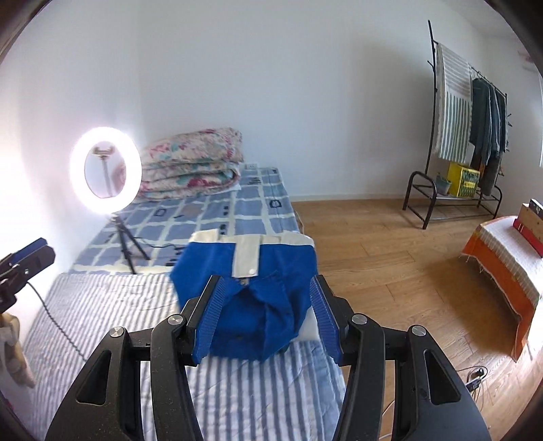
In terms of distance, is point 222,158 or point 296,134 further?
point 296,134

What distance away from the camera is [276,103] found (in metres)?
1.332

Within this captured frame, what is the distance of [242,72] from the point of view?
119.3cm

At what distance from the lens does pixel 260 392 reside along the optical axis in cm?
30.8

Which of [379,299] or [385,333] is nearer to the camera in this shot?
[385,333]

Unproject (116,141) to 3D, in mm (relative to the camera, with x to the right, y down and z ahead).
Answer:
(-427, -241, 448)

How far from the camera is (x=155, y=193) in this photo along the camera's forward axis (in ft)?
3.562

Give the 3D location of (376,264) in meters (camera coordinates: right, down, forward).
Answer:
(0.619, 0.217, 1.033)

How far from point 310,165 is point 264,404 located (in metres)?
1.581

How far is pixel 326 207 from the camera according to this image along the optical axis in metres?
1.610

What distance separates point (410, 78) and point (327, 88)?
0.846m

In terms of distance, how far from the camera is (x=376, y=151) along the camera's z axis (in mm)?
1524

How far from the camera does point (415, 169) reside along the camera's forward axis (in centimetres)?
158.7

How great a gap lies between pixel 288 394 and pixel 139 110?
1.825 m

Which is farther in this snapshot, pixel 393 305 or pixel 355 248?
pixel 355 248

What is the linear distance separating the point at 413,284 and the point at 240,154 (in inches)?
45.77

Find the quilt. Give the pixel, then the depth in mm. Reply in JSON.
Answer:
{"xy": [193, 162], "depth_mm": 1019}

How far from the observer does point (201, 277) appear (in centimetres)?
43.2
